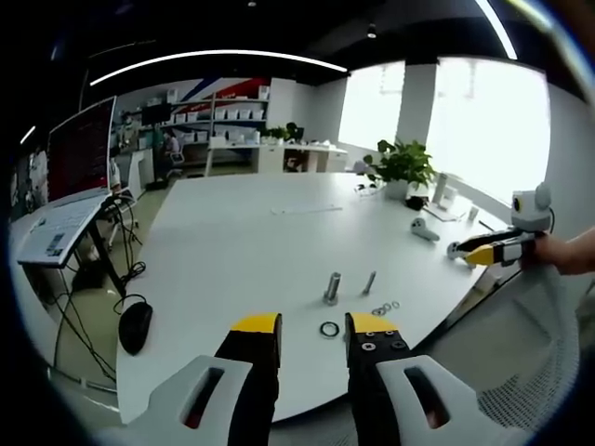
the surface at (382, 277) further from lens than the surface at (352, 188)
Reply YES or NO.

NO

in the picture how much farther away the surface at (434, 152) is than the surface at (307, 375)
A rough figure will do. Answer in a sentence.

The surface at (434, 152) is farther by 211 centimetres.

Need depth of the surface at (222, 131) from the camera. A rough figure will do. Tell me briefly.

Roughly 452 centimetres.

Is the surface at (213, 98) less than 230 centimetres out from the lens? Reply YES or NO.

NO

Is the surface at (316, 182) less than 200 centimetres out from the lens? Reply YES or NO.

YES

